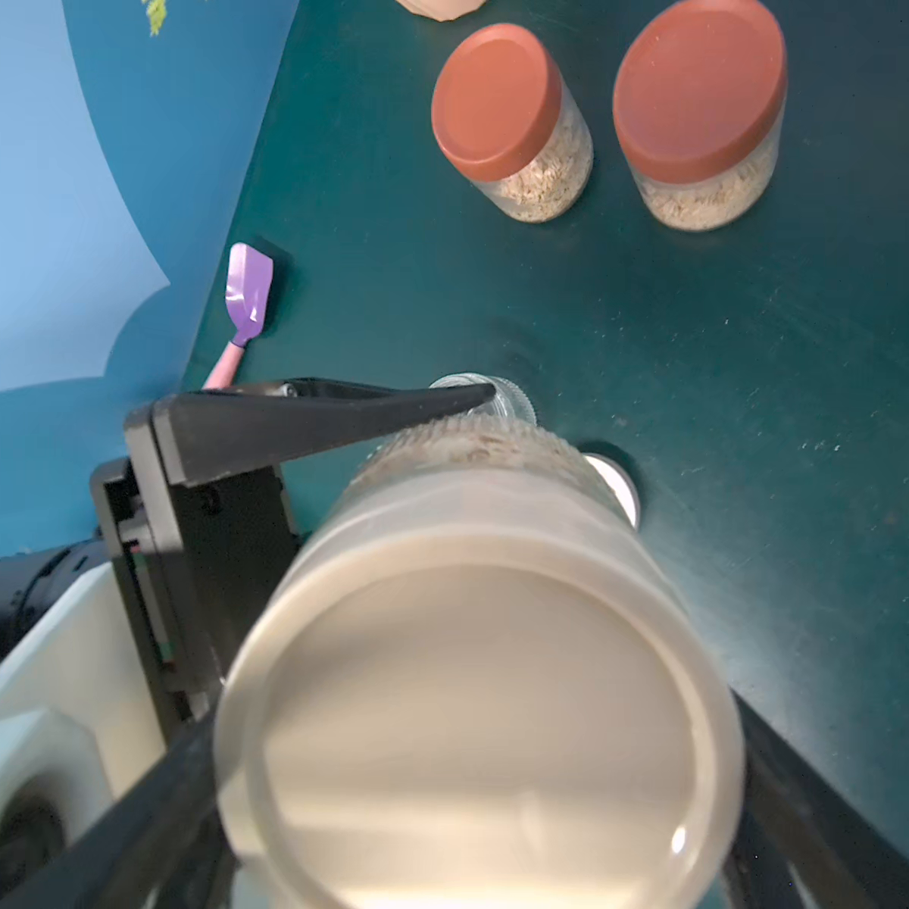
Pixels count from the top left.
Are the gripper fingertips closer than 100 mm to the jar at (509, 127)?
no
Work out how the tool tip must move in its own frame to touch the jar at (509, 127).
Move 25 mm right, 100 mm up and 284 mm forward.
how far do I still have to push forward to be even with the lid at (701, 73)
Around 238 mm forward.
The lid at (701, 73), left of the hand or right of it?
Right, I think.
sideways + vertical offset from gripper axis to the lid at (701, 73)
Shift 116 mm right and 120 mm up.
